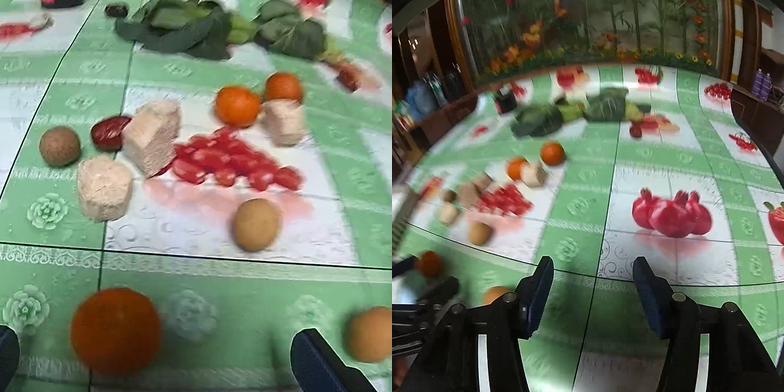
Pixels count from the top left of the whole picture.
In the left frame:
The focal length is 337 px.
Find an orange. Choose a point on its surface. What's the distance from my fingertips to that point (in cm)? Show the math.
Where the fingertips would meet: at (153, 329), depth ≈ 13.1 cm
Orange: at (116, 331), depth ≈ 10.7 cm
Ahead = object depth - fingertip depth = 10.7 - 13.1 = -2.4 cm
Right of the fingertips ≈ -1.2 cm
Down from the fingertips ≈ -0.5 cm
Total distance = √(ahead² + right² + down²) = √((-2.4)² + (-1.2)² + (-0.5)²) = 2.7 cm
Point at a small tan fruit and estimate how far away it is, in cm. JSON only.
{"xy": [375, 334], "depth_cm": 11.8}
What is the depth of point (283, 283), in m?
0.15
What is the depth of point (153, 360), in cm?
12.6
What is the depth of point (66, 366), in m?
0.12
